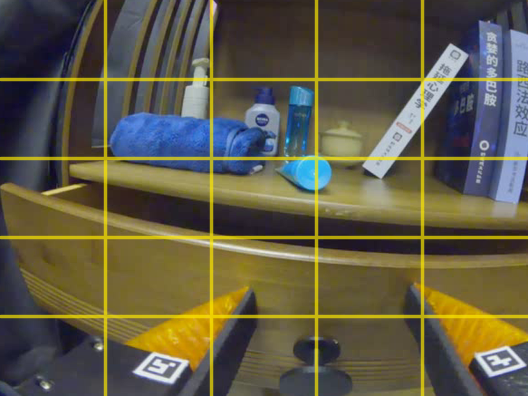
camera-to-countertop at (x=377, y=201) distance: 243 mm
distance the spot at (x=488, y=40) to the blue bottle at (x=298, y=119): 315 mm
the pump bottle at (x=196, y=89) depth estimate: 453 mm
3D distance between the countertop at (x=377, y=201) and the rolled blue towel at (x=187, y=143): 194 mm
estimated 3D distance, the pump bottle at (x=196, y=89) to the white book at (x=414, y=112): 340 mm
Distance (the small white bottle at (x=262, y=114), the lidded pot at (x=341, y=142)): 141 mm
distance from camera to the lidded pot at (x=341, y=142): 425 mm
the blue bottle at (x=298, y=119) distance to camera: 452 mm
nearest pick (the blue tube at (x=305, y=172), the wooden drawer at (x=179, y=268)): the wooden drawer
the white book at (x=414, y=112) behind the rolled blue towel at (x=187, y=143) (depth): 44 mm
